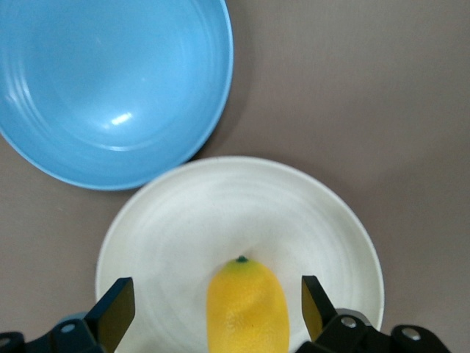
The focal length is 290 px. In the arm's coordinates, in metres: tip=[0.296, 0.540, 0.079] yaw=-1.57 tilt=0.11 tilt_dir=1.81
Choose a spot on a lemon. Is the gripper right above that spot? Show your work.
Lemon: at (247, 306)
Going straight down, the gripper lands at: (231, 238)
Offset right in the picture ≈ 0.016 m
Offset up in the picture ≈ -0.020 m
Picture right, in the arm's axes = (cos(yaw), sin(yaw)) = (cos(-1.57), sin(-1.57)) = (0.001, -1.000)
Picture up, in the arm's axes = (-sin(yaw), cos(yaw)) = (1.000, 0.001)
Move = offset right × picture right + offset up × picture up = 0.016 × (0.001, -1.000) + (-0.020) × (1.000, 0.001) = (-0.020, -0.016) m
Target = tip + move = (0.296, 0.540) + (-0.020, -0.016) = (0.276, 0.524) m
Distance to move = √((-0.020)² + (-0.016)²) = 0.026 m
Lined up (within 0.02 m)? 0.026 ≥ 0.02, so no
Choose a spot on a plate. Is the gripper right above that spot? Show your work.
Plate: at (183, 220)
Going straight down, the gripper lands at: (231, 238)
Offset right in the picture ≈ -0.039 m
Offset up in the picture ≈ 0.016 m
Picture right, in the arm's axes = (cos(yaw), sin(yaw)) = (cos(-1.57), sin(-1.57)) = (0.001, -1.000)
Picture up, in the arm's axes = (-sin(yaw), cos(yaw)) = (1.000, 0.001)
Move = offset right × picture right + offset up × picture up = -0.039 × (0.001, -1.000) + 0.016 × (1.000, 0.001) = (0.016, 0.039) m
Target = tip + move = (0.296, 0.540) + (0.016, 0.039) = (0.312, 0.579) m
Distance to move = √(0.016² + 0.039²) = 0.042 m
Lined up (within 0.02 m)? 0.042 ≥ 0.02, so no
